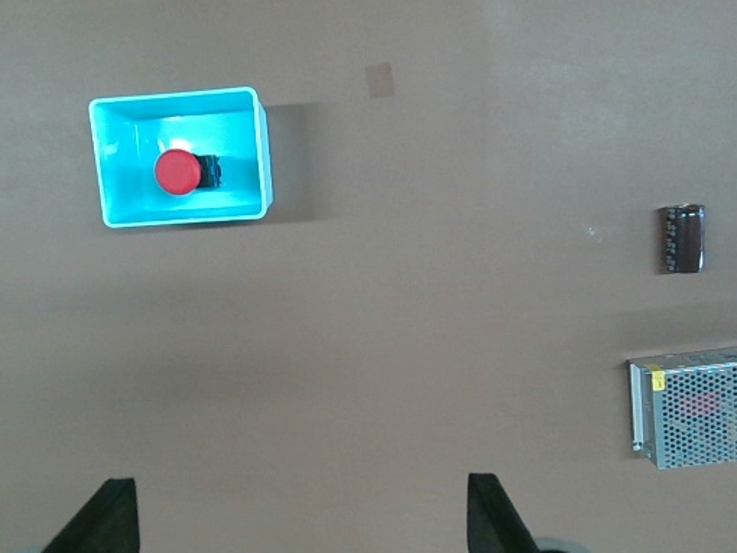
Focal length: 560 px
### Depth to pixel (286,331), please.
Approximately 56.4 centimeters.

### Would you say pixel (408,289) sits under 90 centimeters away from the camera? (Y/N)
Y

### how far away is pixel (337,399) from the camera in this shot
It's 57.5 centimeters away.

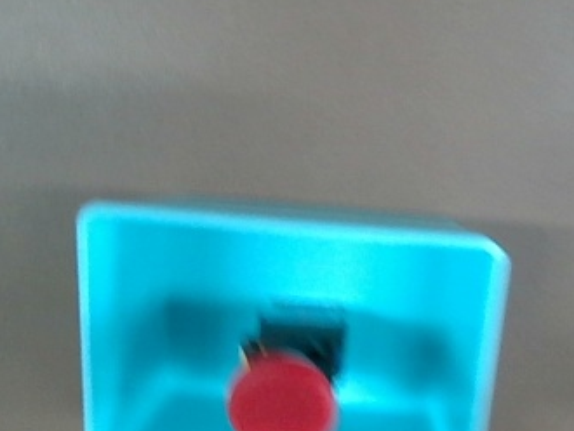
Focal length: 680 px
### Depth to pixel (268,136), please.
Approximately 29.4 centimeters.

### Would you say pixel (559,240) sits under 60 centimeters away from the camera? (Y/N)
Y

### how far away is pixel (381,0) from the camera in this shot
It's 27.8 centimeters away.

